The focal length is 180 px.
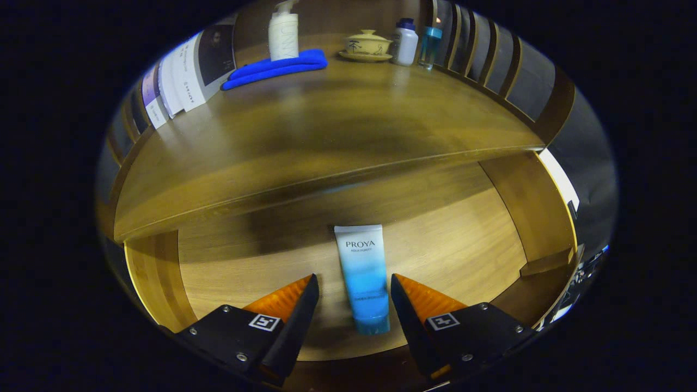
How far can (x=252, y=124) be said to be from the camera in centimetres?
8.9

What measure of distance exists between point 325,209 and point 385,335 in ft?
0.539

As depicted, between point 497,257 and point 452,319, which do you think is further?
point 497,257

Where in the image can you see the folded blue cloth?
(277, 68)

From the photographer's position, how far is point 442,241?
0.171 metres

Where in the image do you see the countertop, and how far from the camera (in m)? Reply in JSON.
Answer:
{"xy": [326, 141], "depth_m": 0.082}

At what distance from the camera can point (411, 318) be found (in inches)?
3.20

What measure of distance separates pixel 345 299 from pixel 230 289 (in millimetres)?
123

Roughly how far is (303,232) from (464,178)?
231 mm

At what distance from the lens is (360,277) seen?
0.464ft

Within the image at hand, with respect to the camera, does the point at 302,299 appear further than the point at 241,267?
No

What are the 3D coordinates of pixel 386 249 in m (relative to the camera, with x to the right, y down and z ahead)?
(0.033, 0.051, 0.168)

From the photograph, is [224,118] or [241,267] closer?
[224,118]

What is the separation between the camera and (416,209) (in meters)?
0.190

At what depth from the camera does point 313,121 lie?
0.091 m

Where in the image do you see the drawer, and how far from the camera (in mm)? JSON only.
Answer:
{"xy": [323, 254], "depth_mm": 165}

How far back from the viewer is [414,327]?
72 mm

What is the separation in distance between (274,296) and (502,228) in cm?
27.9

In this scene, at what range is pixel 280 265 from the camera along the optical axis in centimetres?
15.4

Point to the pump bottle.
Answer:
(283, 35)

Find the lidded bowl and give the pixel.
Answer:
[368,43]

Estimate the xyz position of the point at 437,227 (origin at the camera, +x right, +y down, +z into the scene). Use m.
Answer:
(0.093, 0.031, 0.178)
